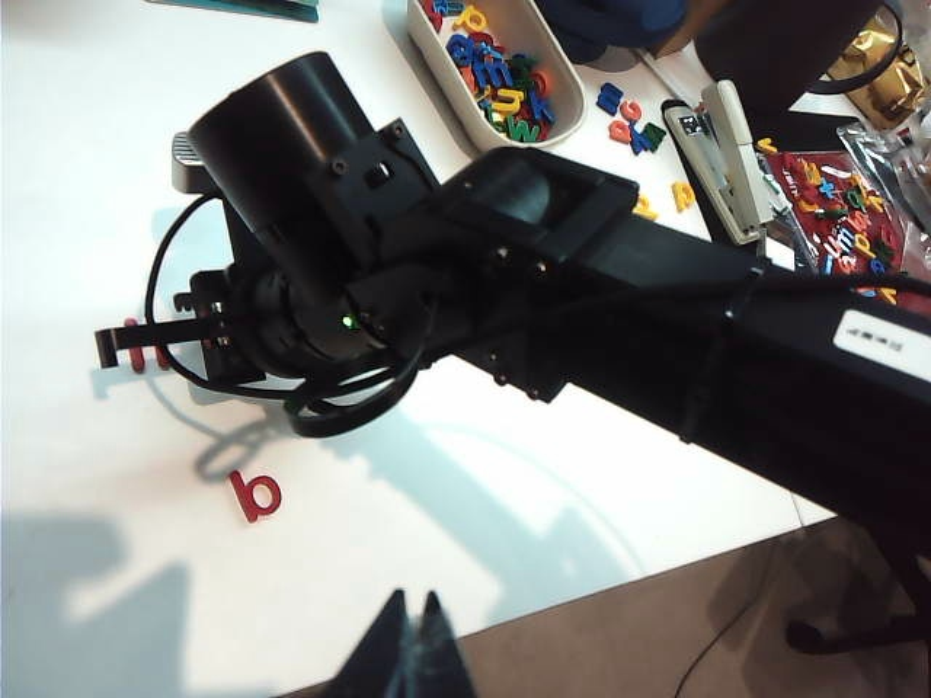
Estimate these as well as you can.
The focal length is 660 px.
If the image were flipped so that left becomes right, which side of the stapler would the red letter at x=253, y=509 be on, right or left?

Right

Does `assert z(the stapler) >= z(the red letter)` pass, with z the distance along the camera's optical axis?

Yes

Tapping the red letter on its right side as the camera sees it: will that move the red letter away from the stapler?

Yes

